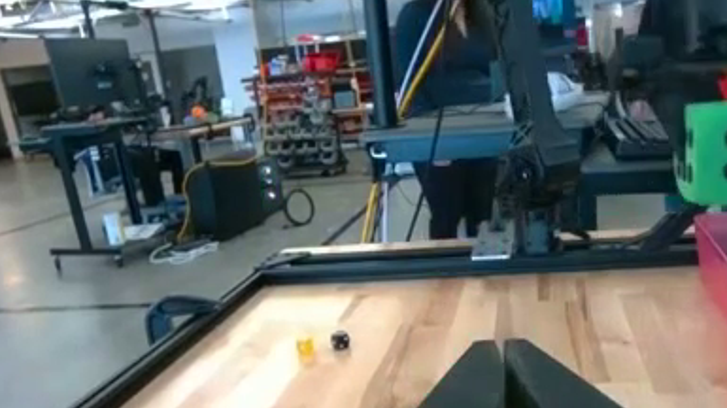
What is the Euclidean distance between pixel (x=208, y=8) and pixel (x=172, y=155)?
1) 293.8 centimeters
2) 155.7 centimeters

2) 155.7 centimeters

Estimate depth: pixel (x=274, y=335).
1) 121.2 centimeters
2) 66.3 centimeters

2) 66.3 centimeters

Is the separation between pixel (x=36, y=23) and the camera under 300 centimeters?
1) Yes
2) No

2) No

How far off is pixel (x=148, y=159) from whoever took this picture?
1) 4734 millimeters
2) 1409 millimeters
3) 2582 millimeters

1) 4734 millimeters

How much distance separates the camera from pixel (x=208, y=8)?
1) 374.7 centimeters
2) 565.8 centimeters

2) 565.8 centimeters

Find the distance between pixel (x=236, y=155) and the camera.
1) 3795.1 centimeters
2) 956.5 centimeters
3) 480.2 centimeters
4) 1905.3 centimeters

3) 480.2 centimeters

